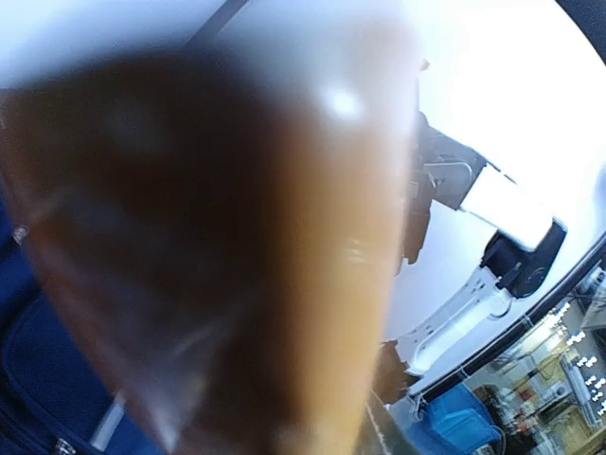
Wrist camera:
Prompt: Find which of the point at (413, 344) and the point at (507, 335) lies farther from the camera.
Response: The point at (507, 335).

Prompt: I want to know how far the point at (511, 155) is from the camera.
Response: 517 millimetres.

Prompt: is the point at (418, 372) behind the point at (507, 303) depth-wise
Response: Yes.

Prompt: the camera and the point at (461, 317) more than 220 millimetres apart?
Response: Yes.

